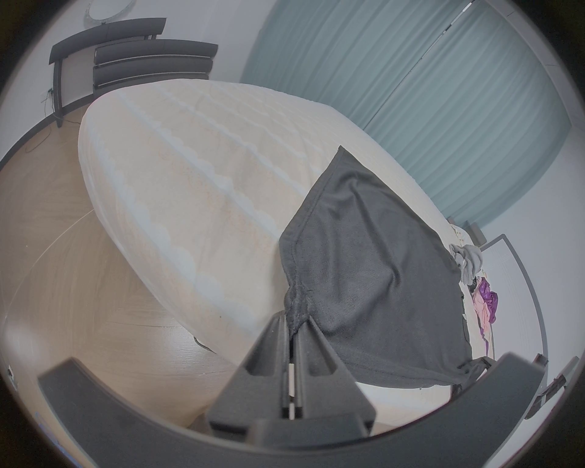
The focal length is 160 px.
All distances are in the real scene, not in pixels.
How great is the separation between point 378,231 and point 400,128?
156.4 centimetres

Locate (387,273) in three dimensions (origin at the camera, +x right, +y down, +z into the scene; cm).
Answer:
(11.5, 4.8, 17.2)

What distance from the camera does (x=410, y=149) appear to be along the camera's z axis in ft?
3.78

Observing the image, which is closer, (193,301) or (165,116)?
(193,301)

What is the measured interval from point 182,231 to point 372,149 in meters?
0.84

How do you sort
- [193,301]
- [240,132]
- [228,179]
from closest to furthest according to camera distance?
1. [193,301]
2. [228,179]
3. [240,132]

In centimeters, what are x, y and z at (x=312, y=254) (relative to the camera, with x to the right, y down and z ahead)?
(1.8, 1.9, 14.2)

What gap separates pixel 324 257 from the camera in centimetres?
14.6

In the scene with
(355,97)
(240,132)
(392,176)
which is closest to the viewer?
(240,132)

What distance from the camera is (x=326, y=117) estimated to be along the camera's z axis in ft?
2.01

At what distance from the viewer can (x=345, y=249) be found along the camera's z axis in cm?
16.6

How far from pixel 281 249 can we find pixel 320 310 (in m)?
0.06

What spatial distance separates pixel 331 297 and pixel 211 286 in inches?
3.68

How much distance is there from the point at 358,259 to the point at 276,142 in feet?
0.71

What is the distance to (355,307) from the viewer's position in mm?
127

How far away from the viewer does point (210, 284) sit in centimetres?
10.2

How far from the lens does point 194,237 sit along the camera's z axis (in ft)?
0.36

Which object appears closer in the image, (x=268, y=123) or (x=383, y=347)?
(x=383, y=347)

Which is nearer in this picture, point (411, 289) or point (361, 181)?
point (411, 289)

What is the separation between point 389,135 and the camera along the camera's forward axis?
3.875 feet

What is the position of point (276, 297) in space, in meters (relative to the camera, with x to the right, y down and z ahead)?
(-0.012, 0.049, 0.116)

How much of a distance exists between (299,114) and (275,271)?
19.48 inches

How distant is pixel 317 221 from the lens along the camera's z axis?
17.0 cm
